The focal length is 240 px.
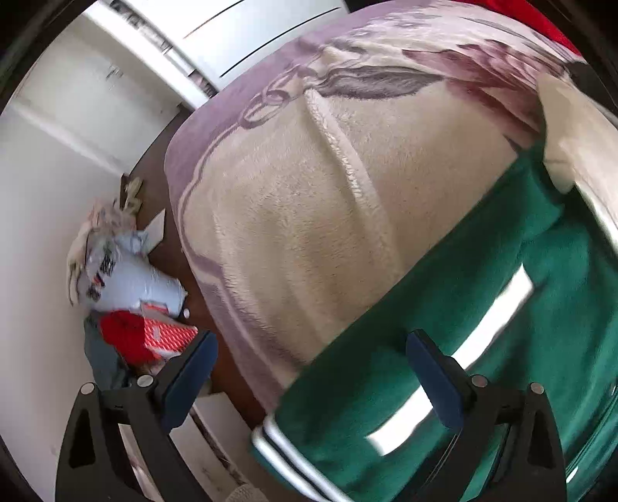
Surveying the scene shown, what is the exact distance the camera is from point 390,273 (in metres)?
0.157

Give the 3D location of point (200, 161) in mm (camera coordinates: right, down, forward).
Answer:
(-184, -167, 339)

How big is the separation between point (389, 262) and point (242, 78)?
56.8 centimetres

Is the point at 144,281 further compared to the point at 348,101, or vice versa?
the point at 144,281

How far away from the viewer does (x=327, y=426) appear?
10.1cm

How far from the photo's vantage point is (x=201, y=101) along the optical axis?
0.812m

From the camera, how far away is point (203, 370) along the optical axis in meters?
0.086

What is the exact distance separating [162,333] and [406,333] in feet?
2.599

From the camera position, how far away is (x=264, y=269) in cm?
19.6

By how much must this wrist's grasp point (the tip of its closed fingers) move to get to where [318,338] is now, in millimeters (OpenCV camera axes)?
(6, 19, 30)

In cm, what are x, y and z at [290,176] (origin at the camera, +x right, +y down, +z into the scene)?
(-2.0, -8.4, 22.3)

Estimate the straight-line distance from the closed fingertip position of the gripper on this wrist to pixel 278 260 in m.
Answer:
0.077

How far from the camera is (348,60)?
0.925 feet

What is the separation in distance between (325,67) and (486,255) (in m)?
0.383

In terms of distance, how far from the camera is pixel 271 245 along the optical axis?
7.93 inches

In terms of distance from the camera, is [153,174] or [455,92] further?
[153,174]

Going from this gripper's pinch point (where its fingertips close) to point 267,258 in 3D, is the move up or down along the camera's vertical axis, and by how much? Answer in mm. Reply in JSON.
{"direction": "up", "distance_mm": 36}

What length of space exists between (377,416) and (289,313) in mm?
99

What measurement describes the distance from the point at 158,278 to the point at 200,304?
0.199 meters

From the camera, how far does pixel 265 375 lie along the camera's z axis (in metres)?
0.180

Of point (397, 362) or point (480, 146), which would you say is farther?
point (480, 146)

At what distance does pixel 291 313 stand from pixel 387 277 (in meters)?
0.075

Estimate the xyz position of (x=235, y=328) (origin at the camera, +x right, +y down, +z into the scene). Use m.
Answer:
(-0.070, 0.063, 0.208)

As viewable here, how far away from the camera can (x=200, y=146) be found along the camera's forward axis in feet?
1.192

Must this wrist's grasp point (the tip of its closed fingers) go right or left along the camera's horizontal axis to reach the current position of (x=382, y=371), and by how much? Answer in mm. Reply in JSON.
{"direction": "right", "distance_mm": 36}

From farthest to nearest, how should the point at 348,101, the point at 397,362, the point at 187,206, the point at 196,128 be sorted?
the point at 196,128, the point at 187,206, the point at 348,101, the point at 397,362

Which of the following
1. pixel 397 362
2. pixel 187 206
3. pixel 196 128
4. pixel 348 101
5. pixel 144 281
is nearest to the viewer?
pixel 397 362
